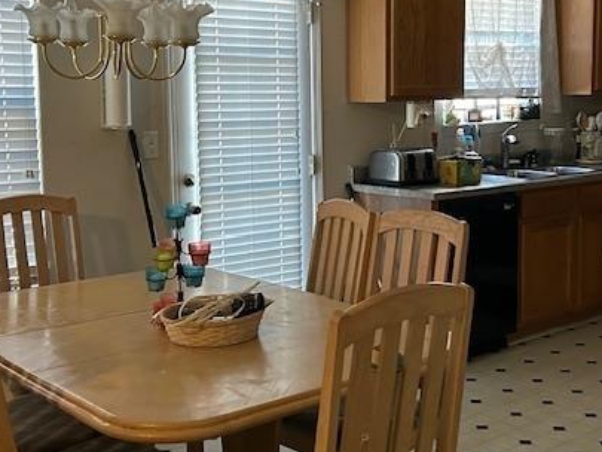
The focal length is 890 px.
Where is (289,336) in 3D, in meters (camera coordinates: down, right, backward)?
(0.31, -0.03, -2.48)

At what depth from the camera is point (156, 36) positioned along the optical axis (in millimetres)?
2449

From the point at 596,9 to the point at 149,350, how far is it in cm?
422

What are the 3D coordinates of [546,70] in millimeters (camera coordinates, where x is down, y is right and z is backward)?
(-1018, 1610, -5721)

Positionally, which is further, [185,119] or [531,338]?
[531,338]

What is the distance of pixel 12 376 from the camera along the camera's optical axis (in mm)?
2289

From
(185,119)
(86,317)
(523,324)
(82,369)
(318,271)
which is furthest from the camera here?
(523,324)

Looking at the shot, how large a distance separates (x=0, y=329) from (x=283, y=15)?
2434 millimetres

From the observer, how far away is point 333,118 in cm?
475

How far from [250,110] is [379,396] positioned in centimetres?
280

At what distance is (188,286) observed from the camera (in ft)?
9.45

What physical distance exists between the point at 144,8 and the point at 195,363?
0.98 m

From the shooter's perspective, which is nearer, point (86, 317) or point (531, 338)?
point (86, 317)

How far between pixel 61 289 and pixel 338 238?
0.98 m

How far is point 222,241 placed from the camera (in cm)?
438

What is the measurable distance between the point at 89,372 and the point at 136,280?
1.01m

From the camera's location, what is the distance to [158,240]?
165 inches

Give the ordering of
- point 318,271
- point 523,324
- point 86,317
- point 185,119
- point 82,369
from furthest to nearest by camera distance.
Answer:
1. point 523,324
2. point 185,119
3. point 318,271
4. point 86,317
5. point 82,369

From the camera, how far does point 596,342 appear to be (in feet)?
16.3

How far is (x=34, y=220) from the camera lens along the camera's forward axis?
11.1 ft

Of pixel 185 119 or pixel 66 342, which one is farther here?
pixel 185 119

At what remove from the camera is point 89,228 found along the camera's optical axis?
396cm

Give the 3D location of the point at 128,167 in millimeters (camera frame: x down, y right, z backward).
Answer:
(-267, -778, -4033)
